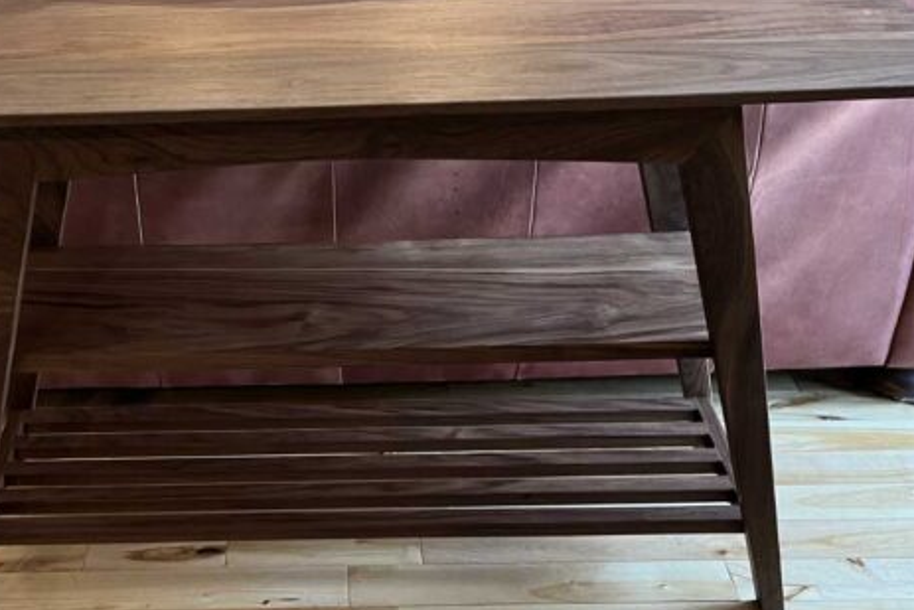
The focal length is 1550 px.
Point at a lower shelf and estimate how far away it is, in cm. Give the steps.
Position in the image: (362, 466)
Opposite edges: (0, 472), (729, 466)
Apparent span = sqrt((729 - 0)^2 + (472 - 466)^2) = 729 px
Actual span ≈ 87.4 cm
Distance = focal length * actual span / apparent span = 1550 * 87.4 / 729 = 185.8 cm
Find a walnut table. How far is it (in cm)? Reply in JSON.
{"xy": [366, 297], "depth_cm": 172.3}
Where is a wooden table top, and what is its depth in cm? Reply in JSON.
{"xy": [366, 48], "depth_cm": 147.7}
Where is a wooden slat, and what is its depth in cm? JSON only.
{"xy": [374, 524], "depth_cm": 179.5}
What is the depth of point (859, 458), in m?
2.022
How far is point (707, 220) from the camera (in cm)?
159.4
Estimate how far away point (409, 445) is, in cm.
189.9
